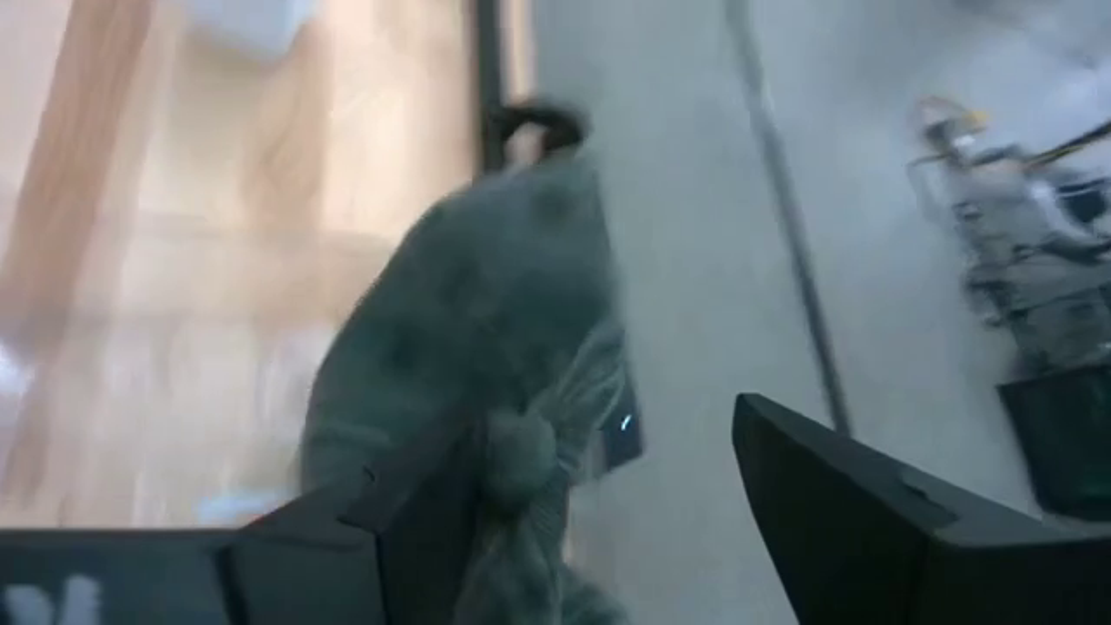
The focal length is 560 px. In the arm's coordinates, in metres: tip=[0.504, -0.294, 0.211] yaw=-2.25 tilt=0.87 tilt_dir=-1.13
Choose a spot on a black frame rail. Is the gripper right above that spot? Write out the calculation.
Black frame rail: pixel (492, 70)
Spot straight below the gripper: (384, 498)
Error right in the picture ≈ 0.036 m
Error up in the picture ≈ 0.290 m
Picture right, in the arm's axes = (cos(yaw), sin(yaw)) = (cos(-2.25), sin(-2.25)) = (-0.628, -0.778)
Picture up, in the arm's axes = (-sin(yaw), cos(yaw)) = (0.778, -0.628)
Move = error right × picture right + error up × picture up = 0.036 × (-0.628, -0.778) + 0.290 × (0.778, -0.628) = (0.203, -0.210) m
New position = tip + move = (0.504, -0.294) + (0.203, -0.210) = (0.707, -0.504) m
Length of the move = √(0.203² + (-0.210)²) = 0.292 m
Lined up (within 0.02 m)? 0.292 ≥ 0.02, so no
